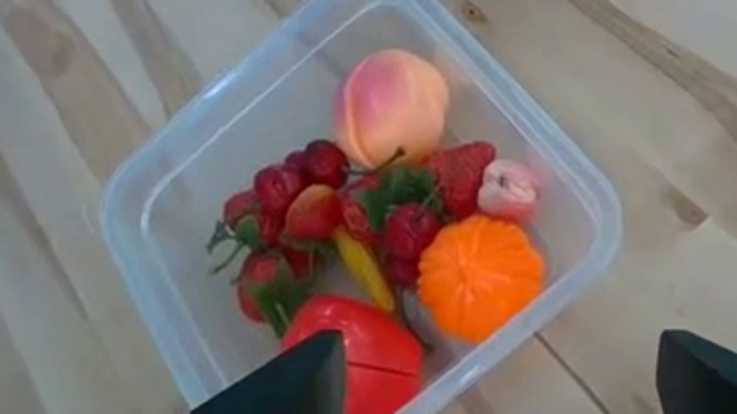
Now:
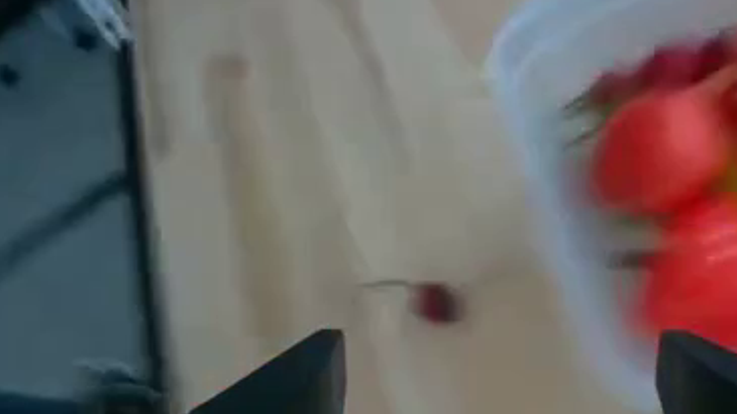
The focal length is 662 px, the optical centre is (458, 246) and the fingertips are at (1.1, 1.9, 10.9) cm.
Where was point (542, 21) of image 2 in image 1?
[149, 171]
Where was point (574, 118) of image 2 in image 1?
[215, 245]
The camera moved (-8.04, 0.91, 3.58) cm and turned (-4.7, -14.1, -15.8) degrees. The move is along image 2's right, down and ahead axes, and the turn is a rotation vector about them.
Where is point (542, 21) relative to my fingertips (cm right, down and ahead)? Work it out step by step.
Same point in image 1: (149, 171)
Lens distortion: small
With the camera's turn undone = (149, 171) rotated by (4.7, 14.1, 15.8) degrees = (362, 68)
Parallax in x = 362 - 542 = -180 px
Pixels from centre = 362 - 458 = -96 px
Depth = (focal length * move right - pixels from centre * move ahead) / parallax = (662 * (-8.04) - (-96) * 3.58) / (-180) = (-5322.48 - (-343.68)) / (-180) = -4978.8 / (-180) = 27.7 cm
Right of the camera = (x - centre x) * depth / focal length = (542 - 458) * 27.7 / 662 = 3.5 cm
Down from the camera = (y - centre y) * depth / focal length = (21 - 246) * 27.7 / 662 = -9.4 cm
Offset = (right, down, depth) - fingertips = (3.5, -9.4, 27.7) - (1.1, 1.9, 10.9) = (2.4, -11.3, 16.8) cm
If I closed now, would that point be between the fingertips? no
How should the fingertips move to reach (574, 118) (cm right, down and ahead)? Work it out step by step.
Same point in image 1: (215, 245)
Lens distortion: small
With the camera's turn undone = (215, 245) rotated by (4.7, 14.1, 15.8) degrees = (401, 151)
Parallax in x = 401 - 574 = -173 px
Pixels from centre = 401 - 458 = -57 px
Depth = (focal length * move right - pixels from centre * move ahead) / parallax = (662 * (-8.04) - (-57) * 3.58) / (-173) = (-5322.48 - (-204.06)) / (-173) = -5118.42 / (-173) = 29.6 cm
Right of the camera = (x - centre x) * depth / focal length = (574 - 458) * 29.6 / 662 = 5.2 cm
Down from the camera = (y - centre y) * depth / focal length = (118 - 246) * 29.6 / 662 = -5.7 cm
Offset = (right, down, depth) - fingertips = (5.2, -5.7, 29.6) - (1.1, 1.9, 10.9) = (4.1, -7.6, 18.7) cm
If I closed now, would that point be between the fingertips? no
